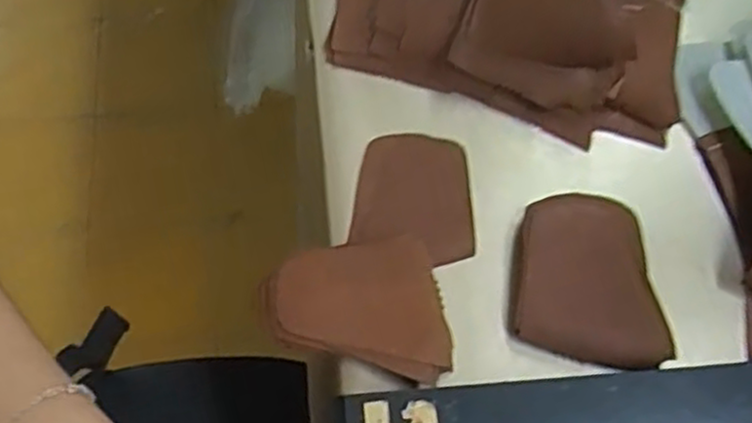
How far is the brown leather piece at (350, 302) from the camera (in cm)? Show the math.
Edge pixels: (269, 310), (443, 310)
True size ~ 8.1 cm
Size in pixels = 443 - 269 = 174 px
Focal length ~ 760 px
Depth = focal length * true size / size in pixels = 760 * 8.1 / 174 = 35.4 cm
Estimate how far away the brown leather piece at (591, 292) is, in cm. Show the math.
Edge pixels: (590, 195), (590, 365)
True size ~ 8.1 cm
Size in pixels = 365 - 195 = 170 px
Depth = focal length * true size / size in pixels = 760 * 8.1 / 170 = 36.2 cm
